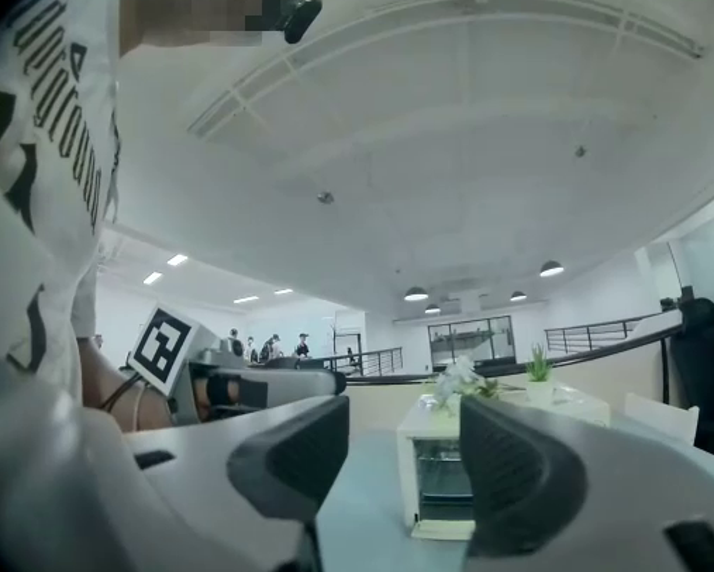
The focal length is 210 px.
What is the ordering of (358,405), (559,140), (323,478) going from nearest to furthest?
(323,478)
(358,405)
(559,140)

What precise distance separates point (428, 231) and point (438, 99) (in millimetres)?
2500

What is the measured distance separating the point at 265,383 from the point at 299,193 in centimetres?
348.7

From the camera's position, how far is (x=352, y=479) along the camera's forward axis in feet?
1.770

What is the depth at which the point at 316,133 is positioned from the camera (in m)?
2.293

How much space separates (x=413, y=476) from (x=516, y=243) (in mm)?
5243

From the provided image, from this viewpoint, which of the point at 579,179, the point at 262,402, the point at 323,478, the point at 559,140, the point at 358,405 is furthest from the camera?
the point at 579,179

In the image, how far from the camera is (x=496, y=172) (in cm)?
254.1

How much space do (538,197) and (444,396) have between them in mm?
4155

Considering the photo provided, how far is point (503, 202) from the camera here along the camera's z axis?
9.937 feet

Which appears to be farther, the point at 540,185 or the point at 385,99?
the point at 540,185

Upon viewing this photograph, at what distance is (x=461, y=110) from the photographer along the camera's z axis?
6.090ft

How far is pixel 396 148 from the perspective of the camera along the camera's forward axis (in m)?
2.486

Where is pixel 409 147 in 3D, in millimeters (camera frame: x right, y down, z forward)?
(618, -1841, 2450)

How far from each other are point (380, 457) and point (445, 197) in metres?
3.591

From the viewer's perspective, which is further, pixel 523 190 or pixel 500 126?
pixel 523 190

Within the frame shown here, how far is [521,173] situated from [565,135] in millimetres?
884

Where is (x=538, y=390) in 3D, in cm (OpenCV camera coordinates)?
(36.6, 22.2, 30.8)

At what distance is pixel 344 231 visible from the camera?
13.126ft

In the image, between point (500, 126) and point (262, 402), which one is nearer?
point (262, 402)

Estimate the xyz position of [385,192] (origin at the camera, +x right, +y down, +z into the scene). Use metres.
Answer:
(0.409, -1.492, 3.193)

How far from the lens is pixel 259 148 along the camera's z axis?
7.902 feet

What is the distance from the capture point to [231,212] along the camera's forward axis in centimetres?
244.0
